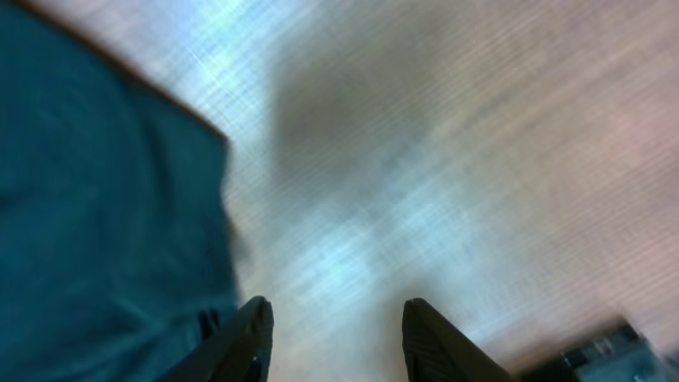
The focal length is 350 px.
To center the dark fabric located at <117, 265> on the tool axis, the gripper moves 4.8 inches to the left and 1.8 inches down.
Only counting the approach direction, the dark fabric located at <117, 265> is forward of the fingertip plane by 3.2 inches.
